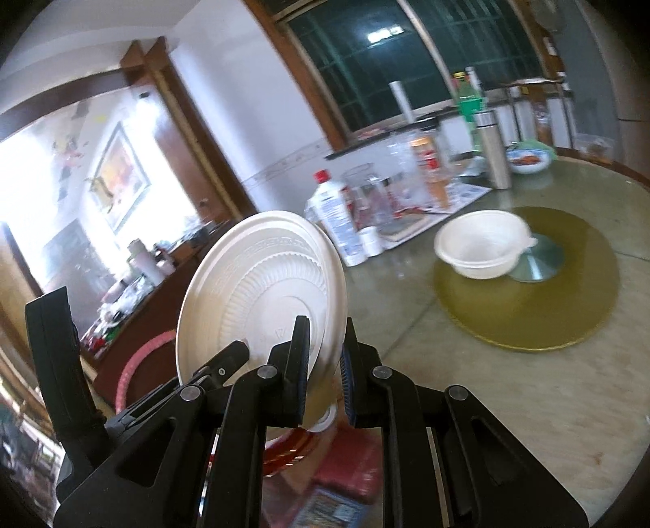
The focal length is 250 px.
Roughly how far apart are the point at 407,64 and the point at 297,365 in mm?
1926

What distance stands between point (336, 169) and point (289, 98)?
0.63 metres

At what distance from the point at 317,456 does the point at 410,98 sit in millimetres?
1892

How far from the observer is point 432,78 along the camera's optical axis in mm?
1224

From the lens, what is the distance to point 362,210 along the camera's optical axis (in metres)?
0.56

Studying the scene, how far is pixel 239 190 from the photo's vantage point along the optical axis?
5.607ft

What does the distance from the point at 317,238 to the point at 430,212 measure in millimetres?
488

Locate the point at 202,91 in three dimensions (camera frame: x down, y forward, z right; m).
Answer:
(-1.423, 1.511, -0.977)

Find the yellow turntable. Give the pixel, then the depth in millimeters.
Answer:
[528,309], 230 millimeters

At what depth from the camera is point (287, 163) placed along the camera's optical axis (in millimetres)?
1764

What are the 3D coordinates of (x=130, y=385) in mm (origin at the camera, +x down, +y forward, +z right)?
(502, 730, -802)

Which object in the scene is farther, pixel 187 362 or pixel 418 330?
pixel 418 330

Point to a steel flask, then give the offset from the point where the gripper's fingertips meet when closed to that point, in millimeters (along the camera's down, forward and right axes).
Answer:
[492, 150], offset (-300, 303, 391)

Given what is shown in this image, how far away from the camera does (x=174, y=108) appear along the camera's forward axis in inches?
49.87

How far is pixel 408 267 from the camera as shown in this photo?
17.76 inches

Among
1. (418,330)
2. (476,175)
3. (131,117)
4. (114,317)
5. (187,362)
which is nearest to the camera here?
(187,362)

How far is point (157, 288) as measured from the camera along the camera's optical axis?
103.0cm

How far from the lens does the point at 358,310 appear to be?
424 millimetres

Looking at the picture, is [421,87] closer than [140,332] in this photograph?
No
